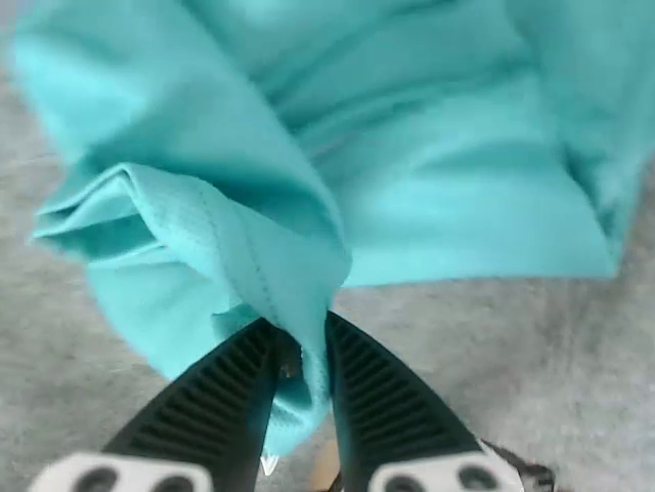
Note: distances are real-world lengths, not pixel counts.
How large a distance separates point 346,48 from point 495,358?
16.2cm

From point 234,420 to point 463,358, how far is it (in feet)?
0.535

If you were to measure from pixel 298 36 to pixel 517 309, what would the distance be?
0.491 feet

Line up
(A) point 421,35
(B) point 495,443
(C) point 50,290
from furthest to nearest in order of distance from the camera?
1. (B) point 495,443
2. (C) point 50,290
3. (A) point 421,35

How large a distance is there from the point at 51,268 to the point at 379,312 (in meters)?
0.144

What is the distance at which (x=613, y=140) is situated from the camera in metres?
0.161

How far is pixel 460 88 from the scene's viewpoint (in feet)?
0.503

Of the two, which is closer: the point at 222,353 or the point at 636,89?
the point at 222,353

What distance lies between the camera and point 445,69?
15.1cm

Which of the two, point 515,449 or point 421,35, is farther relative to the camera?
point 515,449

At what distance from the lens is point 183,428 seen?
0.278ft

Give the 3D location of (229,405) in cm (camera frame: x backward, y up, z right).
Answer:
(-9.2, -3.2, -2.2)

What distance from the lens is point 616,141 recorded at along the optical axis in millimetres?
161

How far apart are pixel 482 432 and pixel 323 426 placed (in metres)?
0.088

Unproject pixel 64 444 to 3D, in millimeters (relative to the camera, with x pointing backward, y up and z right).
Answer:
(-254, -109, -150)

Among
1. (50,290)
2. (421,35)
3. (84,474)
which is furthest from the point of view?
(50,290)

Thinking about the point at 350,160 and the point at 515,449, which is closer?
the point at 350,160

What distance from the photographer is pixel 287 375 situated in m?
0.122

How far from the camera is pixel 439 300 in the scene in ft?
0.686

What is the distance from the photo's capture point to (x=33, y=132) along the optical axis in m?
0.167

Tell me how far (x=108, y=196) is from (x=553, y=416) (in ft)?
0.798

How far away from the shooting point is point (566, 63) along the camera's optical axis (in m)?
0.154

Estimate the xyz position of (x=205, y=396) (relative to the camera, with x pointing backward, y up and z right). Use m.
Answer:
(-0.093, -0.030, -0.027)
